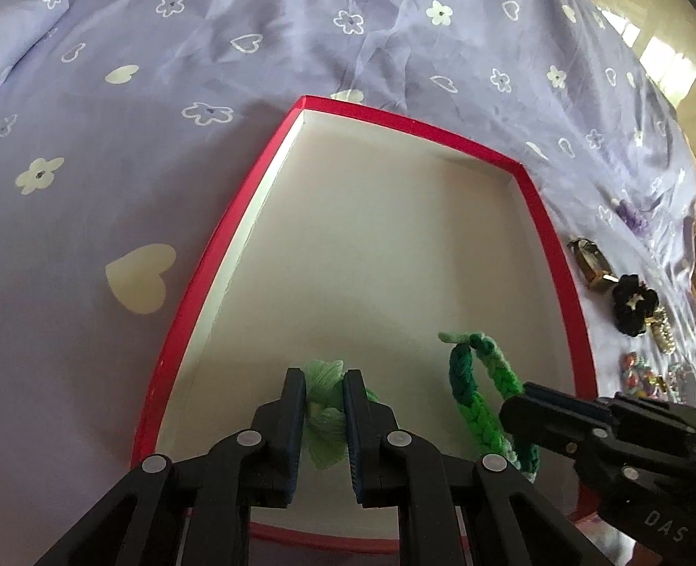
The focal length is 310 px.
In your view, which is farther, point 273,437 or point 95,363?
point 95,363

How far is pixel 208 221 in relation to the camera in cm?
15.5

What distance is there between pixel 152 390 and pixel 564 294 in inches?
9.17

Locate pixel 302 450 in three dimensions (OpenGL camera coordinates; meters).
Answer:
(-0.017, -0.064, -0.107)

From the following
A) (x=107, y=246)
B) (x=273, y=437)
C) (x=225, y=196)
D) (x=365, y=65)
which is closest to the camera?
(x=273, y=437)

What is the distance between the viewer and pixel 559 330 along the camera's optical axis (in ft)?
0.56

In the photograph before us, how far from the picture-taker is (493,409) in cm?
13.7

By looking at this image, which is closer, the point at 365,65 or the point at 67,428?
the point at 67,428

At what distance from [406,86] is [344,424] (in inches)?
13.92

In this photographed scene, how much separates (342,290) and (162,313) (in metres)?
0.09

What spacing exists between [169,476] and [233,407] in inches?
2.20

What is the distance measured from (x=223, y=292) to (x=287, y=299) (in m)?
0.03

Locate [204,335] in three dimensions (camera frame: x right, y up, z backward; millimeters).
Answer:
(-62, -22, -124)

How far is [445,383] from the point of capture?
14.3 cm

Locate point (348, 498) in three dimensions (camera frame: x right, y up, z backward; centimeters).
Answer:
(0.2, -8.3, -10.1)

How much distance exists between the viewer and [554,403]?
4.33 inches

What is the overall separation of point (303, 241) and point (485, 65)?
0.44 meters

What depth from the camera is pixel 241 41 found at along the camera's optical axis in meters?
0.27

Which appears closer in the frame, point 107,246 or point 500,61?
point 107,246

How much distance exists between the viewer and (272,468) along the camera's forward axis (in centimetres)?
6.8

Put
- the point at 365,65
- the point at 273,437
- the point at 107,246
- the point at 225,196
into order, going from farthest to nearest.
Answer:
the point at 365,65 > the point at 225,196 > the point at 107,246 > the point at 273,437

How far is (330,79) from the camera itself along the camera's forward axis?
0.29 m

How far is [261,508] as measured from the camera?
0.297 ft
